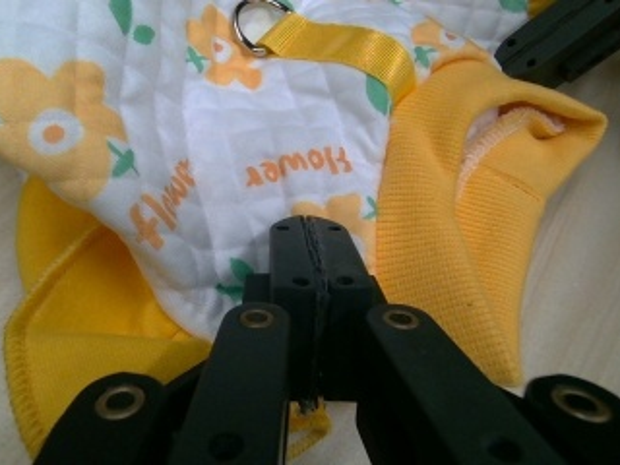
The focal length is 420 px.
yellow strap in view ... yes
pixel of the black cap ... no black cap in view
